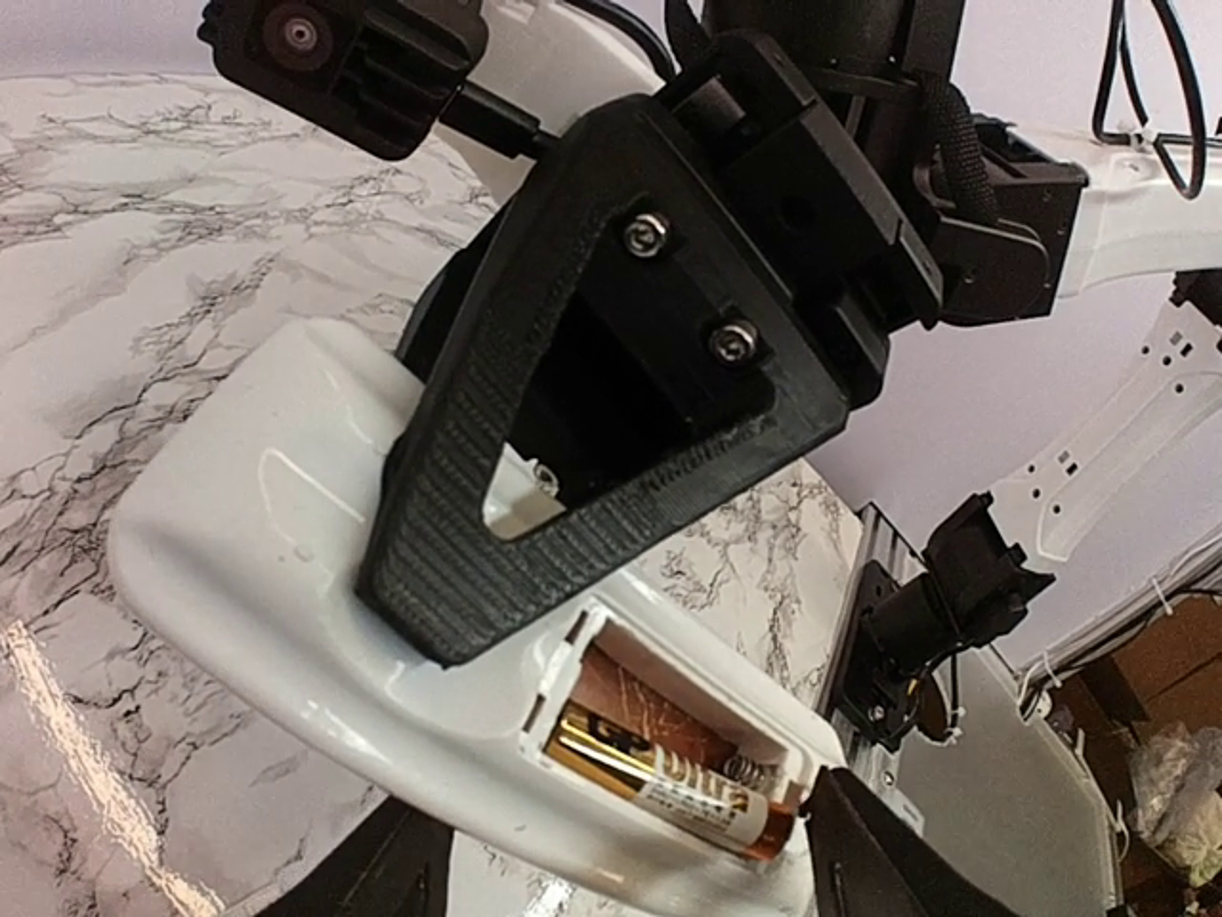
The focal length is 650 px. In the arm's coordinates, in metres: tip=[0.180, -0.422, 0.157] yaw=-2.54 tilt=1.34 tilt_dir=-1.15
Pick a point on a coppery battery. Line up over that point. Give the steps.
Coppery battery: at (631, 765)
Spot straight below the gripper: (630, 807)
Error right in the image ~ -0.009 m
Error up in the image ~ 0.001 m
Image right, in the arm's axes = (cos(yaw), sin(yaw)) = (cos(-2.54), sin(-2.54)) = (-0.824, -0.566)
Image up, in the arm's axes = (-sin(yaw), cos(yaw)) = (0.566, -0.824)
Move = error right * image right + error up * image up = -0.009 * (-0.824, -0.566) + 0.001 * (0.566, -0.824) = (0.008, 0.004) m
Goal = tip + move = (0.180, -0.422) + (0.008, 0.004) = (0.188, -0.418) m
Distance to move = sqrt(0.008**2 + 0.004**2) = 0.009 m
Already lined up (within 0.02 m)? 0.009 < 0.02, so yes
